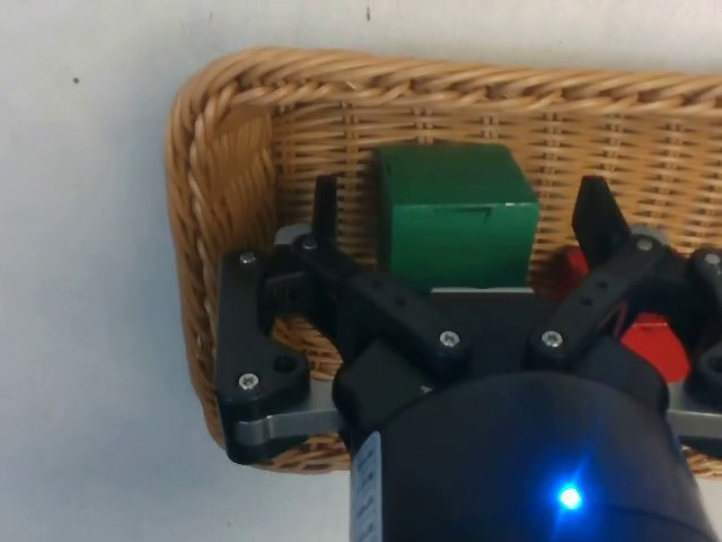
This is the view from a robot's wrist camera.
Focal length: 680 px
For this image, determine the depth of pixel (475, 188). Measure in inches.

8.9 inches.

Point to the green wooden cube, then give the depth in inches.

(456, 213), 8.6 inches

